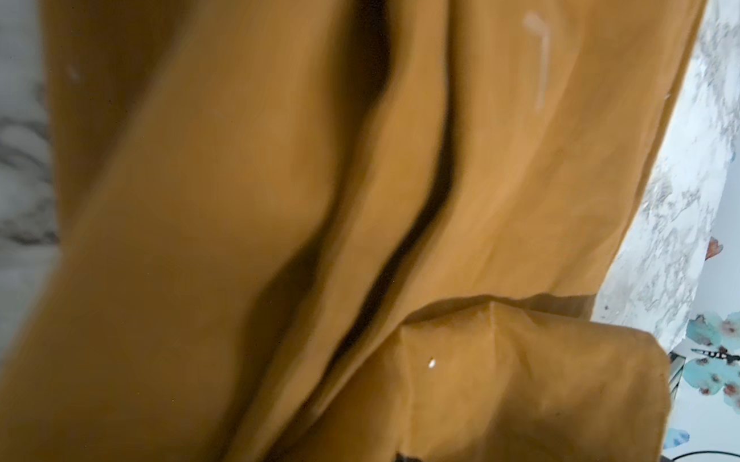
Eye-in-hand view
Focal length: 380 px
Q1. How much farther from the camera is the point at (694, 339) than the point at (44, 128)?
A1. 55.5 cm

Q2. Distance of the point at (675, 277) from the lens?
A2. 45.2 cm

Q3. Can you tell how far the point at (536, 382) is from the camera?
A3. 14.7 cm

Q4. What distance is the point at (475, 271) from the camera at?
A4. 12.8 cm

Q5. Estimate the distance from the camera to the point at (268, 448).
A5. 8.1 cm

